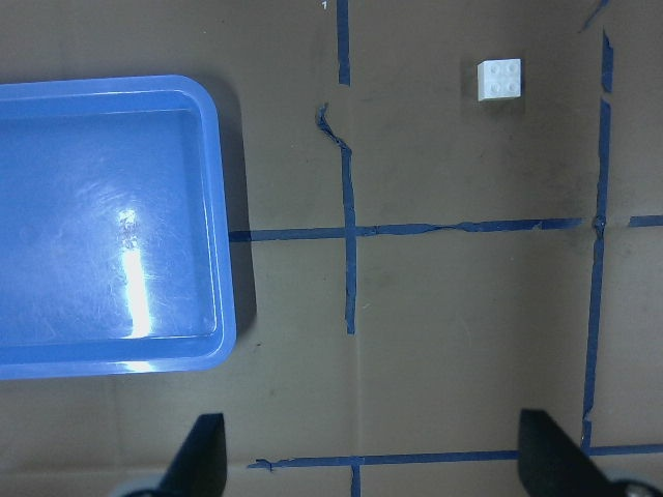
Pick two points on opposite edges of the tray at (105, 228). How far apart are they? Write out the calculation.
Actual size ≈ 26.4 cm
Edge pixels: (104, 79), (119, 374)
Size in the image = sqrt((119 - 104)^2 + (374 - 79)^2) = 295 px
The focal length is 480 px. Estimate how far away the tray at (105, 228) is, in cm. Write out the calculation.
Depth = focal length * actual size / size in the image = 480 * 26.4 / 295 = 43.0 cm
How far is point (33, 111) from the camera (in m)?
0.433
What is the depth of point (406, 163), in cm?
44.7
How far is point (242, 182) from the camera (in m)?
0.450
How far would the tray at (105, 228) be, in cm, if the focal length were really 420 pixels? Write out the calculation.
Depth = focal length * actual size / size in the image = 420 * 26.4 / 295 = 37.6 cm
